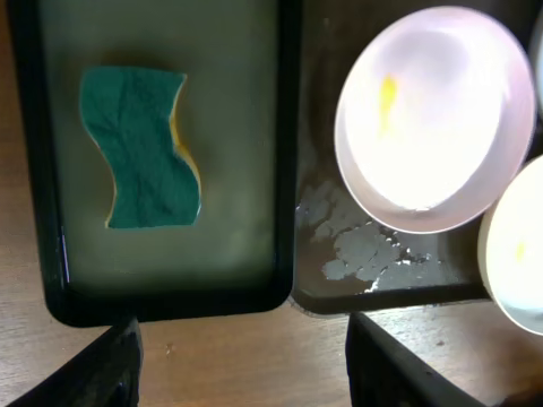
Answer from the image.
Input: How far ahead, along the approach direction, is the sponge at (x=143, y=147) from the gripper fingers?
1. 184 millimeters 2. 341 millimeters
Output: 1. 184 millimeters
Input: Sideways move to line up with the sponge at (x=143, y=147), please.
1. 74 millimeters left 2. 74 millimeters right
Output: 1. 74 millimeters left
